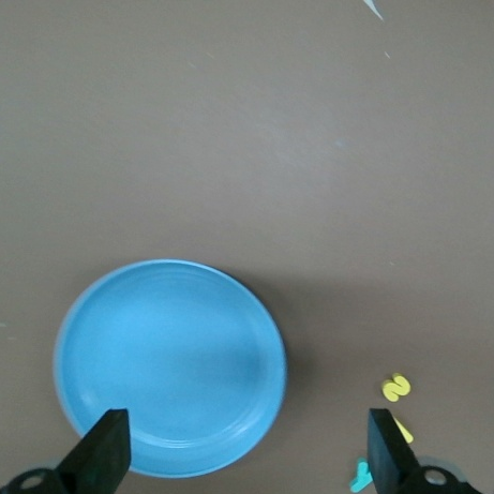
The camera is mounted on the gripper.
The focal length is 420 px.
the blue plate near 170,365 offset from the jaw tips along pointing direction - 20.9 cm
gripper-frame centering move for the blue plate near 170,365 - Left by 8.5 cm, then down by 5.1 cm
